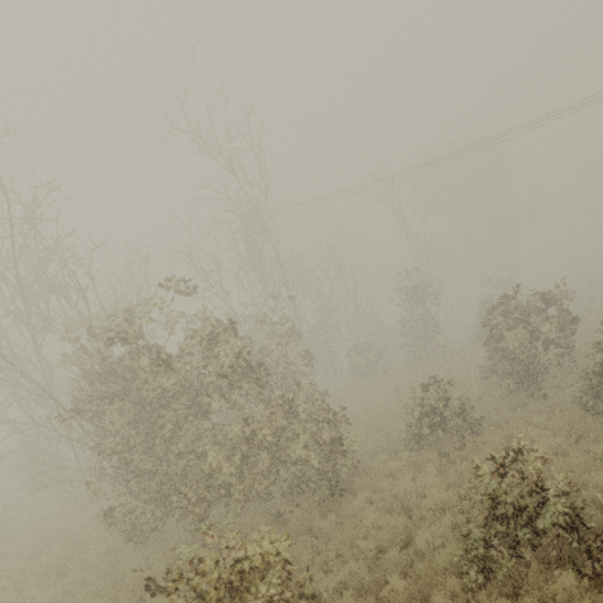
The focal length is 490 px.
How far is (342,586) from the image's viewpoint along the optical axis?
8.20m

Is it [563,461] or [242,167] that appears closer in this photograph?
[563,461]

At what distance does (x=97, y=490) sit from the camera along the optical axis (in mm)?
12197

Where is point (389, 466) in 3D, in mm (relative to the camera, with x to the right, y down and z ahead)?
(2409, 4506, 12682)

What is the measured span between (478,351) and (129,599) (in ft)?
61.1

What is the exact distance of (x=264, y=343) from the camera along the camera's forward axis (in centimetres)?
1713

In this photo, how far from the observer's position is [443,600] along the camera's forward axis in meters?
6.67

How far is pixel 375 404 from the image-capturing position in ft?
61.2

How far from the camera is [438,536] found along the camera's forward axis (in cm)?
885

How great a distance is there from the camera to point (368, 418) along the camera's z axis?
58.1 feet

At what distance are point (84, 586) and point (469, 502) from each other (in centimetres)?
955

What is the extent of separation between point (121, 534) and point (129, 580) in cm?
171

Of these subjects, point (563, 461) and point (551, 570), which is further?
point (563, 461)

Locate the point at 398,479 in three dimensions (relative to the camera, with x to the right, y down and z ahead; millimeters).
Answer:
(2478, 4551, 11779)

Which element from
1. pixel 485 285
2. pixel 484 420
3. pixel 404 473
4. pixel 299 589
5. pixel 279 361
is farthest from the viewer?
pixel 485 285

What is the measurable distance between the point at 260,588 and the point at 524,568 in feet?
12.6

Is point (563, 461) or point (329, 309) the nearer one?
point (563, 461)

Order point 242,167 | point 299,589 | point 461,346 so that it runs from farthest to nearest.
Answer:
point 461,346, point 242,167, point 299,589

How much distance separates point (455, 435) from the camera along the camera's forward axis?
13.1 meters
